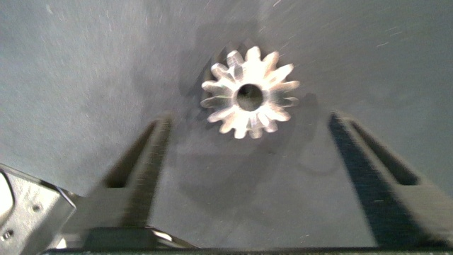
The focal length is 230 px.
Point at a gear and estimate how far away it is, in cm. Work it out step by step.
Location: (249, 101)
Edge pixels: (248, 130), (252, 47)
Span in the image = sqrt((252 - 248)^2 + (130 - 47)^2) = 83 px
Real span ≈ 4.6 cm
Depth = focal length * real span / span in the image = 230 * 4.6 / 83 = 12.7 cm
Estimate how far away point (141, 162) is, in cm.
8.8
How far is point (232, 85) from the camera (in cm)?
11.7
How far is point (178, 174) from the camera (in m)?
0.174
